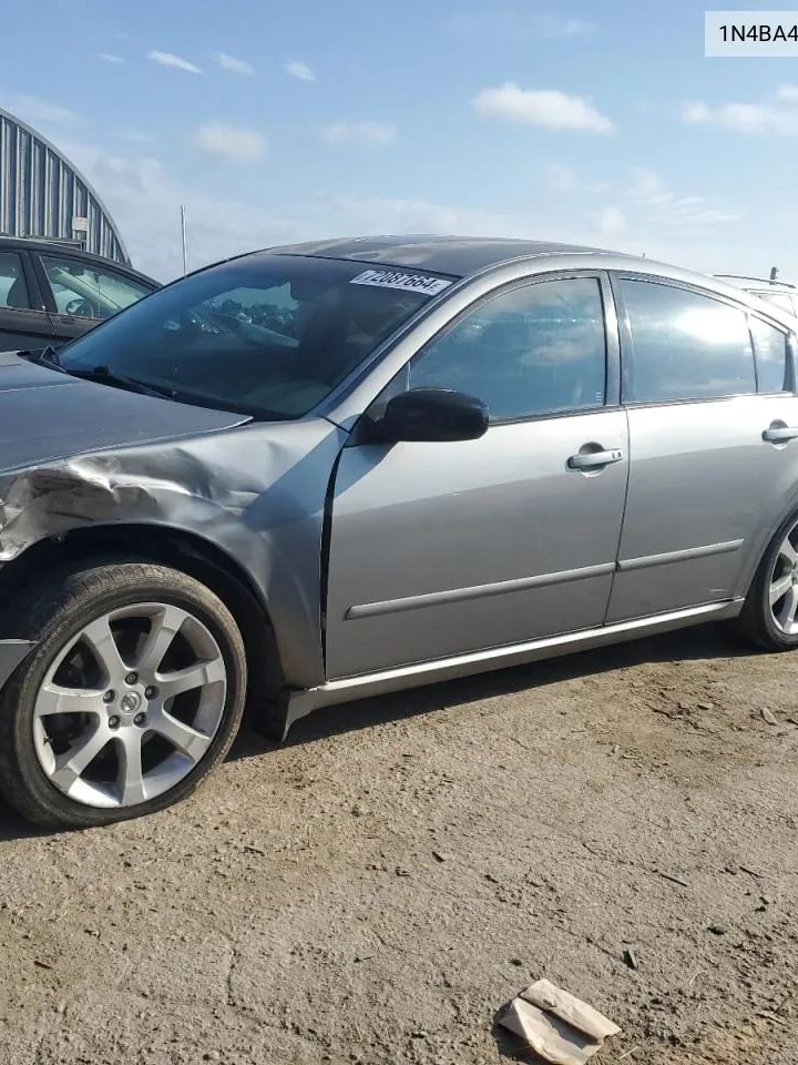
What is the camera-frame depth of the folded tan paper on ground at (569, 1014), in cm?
246.5
